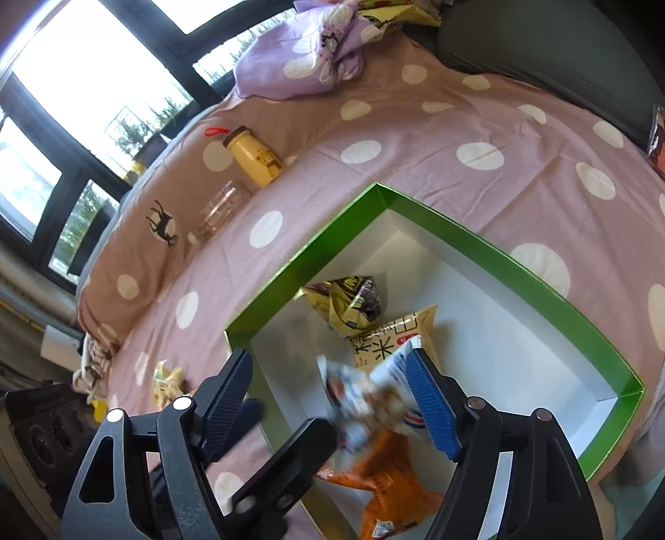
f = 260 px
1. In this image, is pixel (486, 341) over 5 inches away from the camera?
Yes.
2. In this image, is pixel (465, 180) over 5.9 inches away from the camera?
Yes.
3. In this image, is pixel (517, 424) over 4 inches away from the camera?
No.
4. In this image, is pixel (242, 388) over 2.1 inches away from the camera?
Yes.
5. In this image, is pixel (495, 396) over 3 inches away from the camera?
Yes.
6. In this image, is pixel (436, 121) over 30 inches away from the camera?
No.
